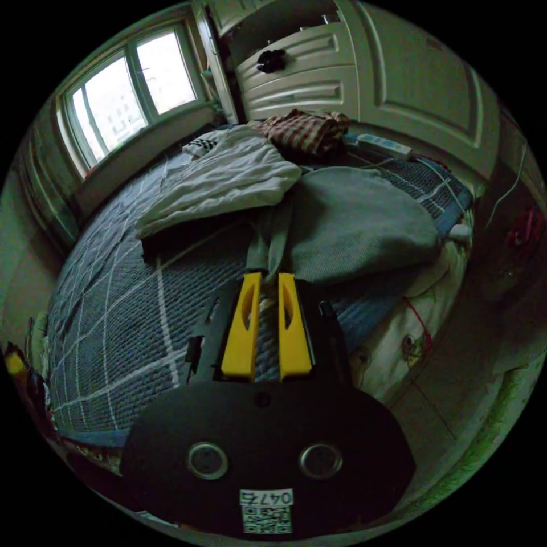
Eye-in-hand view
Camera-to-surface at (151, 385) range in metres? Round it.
0.16
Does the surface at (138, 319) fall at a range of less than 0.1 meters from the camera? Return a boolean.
false
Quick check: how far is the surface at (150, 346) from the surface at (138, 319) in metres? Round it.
0.07
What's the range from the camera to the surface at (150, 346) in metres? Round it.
0.19
